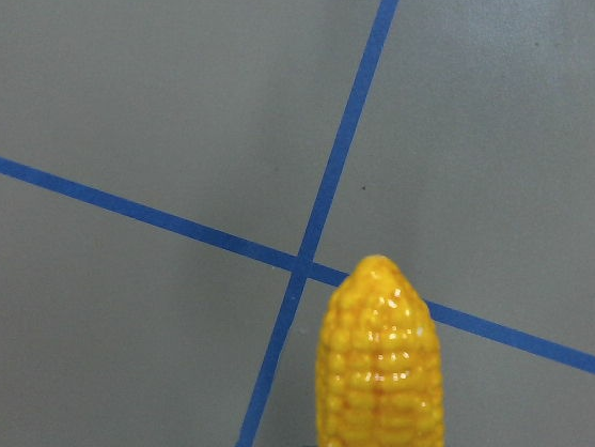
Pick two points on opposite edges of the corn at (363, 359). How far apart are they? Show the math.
Real size ≈ 3.3 cm
Edges: (316, 359), (439, 359)
Apparent size = 439 - 316 = 123 px
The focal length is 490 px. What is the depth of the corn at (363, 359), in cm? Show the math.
Depth = focal length × real size / apparent size = 490 × 3.3 / 123 = 13.1 cm
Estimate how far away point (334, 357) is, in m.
0.131
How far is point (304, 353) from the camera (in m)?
0.305
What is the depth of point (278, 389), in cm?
30.7
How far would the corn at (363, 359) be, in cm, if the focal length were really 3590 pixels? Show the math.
Depth = focal length × real size / apparent size = 3590 × 3.3 / 123 = 96.3 cm
